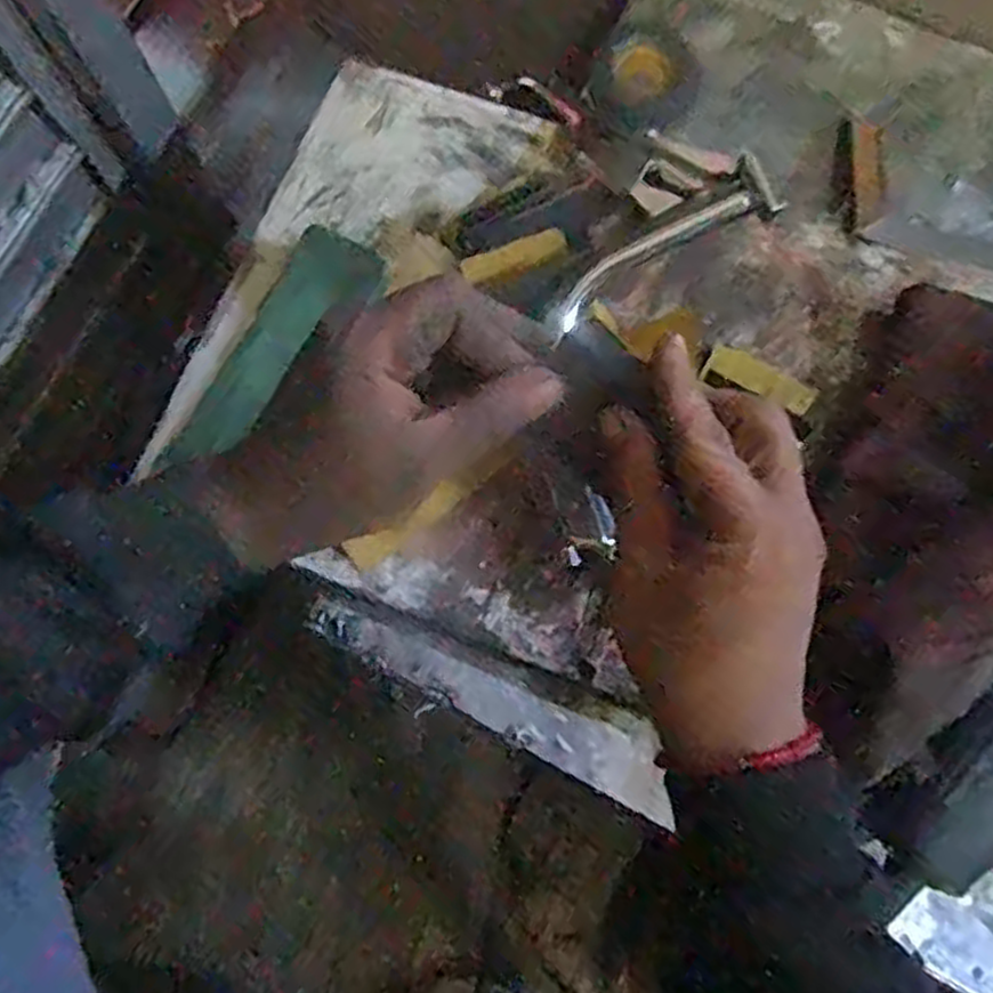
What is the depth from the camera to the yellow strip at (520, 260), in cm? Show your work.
Edges: (463, 277), (566, 239)
Physical size across the view ~ 7.0 cm
Apparent size = sqrt((566 - 463)**2 + (277 - 239)**2) = 110 px
Focal length ~ 840 px
Depth = focal length * physical size / apparent size = 840 * 7.0 / 110 = 53.5 cm
